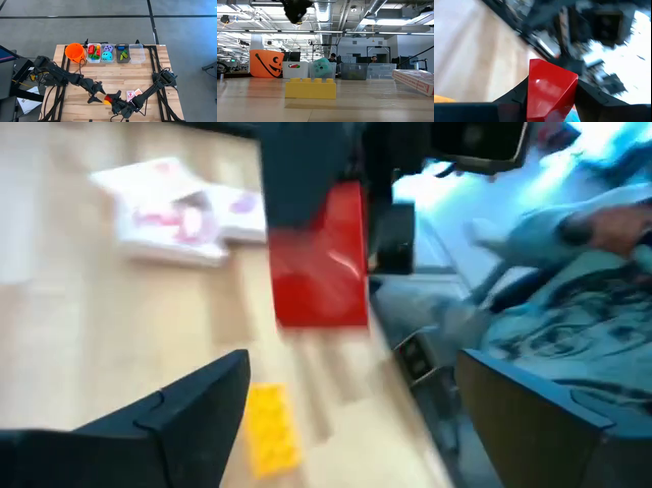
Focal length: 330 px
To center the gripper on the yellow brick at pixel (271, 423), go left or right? left
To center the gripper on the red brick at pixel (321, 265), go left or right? left
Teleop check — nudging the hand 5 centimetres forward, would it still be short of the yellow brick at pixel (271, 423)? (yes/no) yes
